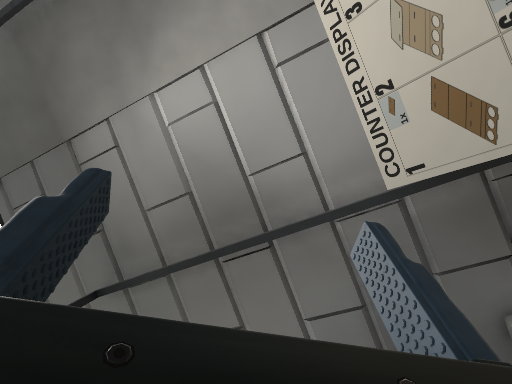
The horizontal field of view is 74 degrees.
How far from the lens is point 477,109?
345 mm

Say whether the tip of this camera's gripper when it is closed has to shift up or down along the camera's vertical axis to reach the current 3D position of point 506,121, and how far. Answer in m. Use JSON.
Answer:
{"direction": "up", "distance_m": 0.079}

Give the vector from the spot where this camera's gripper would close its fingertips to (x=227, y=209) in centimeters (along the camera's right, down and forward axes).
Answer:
(-5.0, 2.4, 53.2)

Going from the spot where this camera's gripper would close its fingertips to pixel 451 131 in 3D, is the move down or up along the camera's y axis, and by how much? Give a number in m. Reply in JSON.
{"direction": "up", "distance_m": 0.076}

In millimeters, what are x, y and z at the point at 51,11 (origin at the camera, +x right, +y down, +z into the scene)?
(-449, -396, 752)

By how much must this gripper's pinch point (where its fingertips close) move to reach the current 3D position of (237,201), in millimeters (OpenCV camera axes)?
(-29, 8, 523)

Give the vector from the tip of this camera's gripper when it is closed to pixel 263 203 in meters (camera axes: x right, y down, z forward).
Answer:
(0.022, 0.011, 0.507)

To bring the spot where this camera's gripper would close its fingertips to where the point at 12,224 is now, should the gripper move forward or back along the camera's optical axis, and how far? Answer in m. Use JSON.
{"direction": "back", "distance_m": 0.057}

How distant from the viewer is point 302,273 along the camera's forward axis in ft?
2.14

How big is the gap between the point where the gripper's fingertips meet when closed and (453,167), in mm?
317

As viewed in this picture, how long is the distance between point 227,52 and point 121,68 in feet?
0.78

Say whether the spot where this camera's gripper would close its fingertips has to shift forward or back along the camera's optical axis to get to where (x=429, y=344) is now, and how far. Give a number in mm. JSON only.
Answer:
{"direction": "back", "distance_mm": 52}

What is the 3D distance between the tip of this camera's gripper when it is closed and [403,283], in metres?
0.07

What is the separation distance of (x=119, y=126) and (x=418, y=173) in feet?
1.97

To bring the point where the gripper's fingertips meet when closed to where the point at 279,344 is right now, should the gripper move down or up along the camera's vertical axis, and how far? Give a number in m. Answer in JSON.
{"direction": "down", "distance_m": 0.017}

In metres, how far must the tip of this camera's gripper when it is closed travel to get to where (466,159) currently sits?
0.32

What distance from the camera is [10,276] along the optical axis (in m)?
0.08

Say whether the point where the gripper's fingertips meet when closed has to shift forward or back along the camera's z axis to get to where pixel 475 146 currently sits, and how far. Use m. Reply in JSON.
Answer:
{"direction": "forward", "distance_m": 0.202}

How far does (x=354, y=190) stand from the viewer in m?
0.60

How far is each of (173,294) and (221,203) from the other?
0.785 feet
